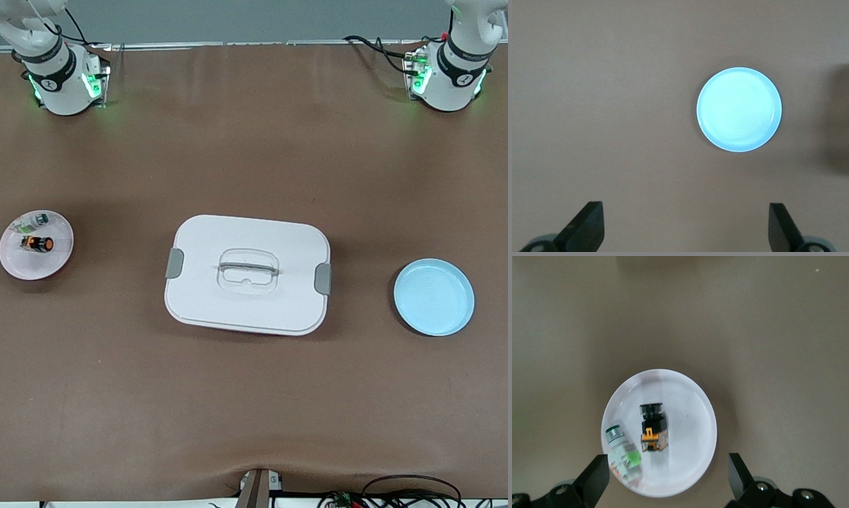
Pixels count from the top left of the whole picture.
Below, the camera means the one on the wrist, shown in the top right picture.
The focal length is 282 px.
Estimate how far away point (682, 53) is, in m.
0.627
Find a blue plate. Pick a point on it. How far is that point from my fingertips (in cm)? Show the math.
Where the fingertips would meet: pixel (685, 218), depth ≈ 16.4 cm
Blue plate: pixel (739, 109), depth ≈ 62.9 cm
Ahead = object depth - fingertip depth = 62.9 - 16.4 = 46.5 cm
Right of the fingertips ≈ 9.0 cm
Down from the fingertips ≈ -6.8 cm
Straight-line distance = √(ahead² + right² + down²) = √(46.5² + 9.0² + (-6.8)²) = 47.8 cm
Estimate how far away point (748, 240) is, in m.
0.652
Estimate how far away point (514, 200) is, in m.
0.645
